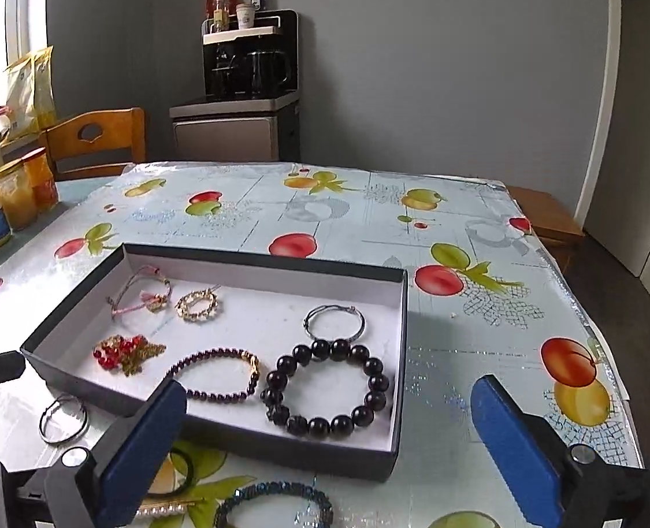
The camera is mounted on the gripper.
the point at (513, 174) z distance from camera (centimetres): 132.8
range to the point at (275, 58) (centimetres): 115.4
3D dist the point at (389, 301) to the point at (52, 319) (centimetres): 30.4
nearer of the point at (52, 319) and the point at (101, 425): point at (101, 425)
